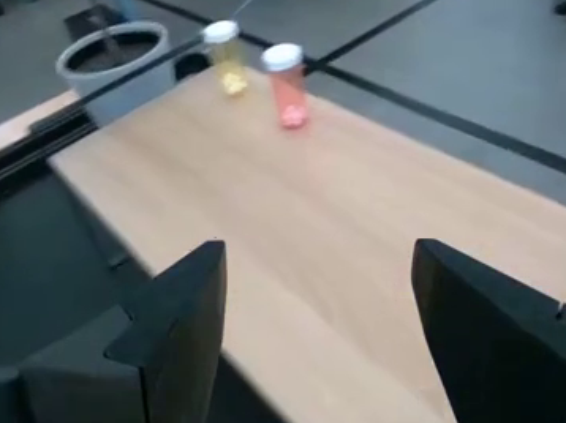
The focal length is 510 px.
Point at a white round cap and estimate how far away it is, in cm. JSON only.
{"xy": [283, 57], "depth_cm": 36.9}
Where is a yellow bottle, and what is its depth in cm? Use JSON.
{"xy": [220, 32], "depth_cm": 42.3}
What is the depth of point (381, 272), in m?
0.285
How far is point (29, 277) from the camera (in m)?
0.540
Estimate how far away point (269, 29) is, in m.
2.886
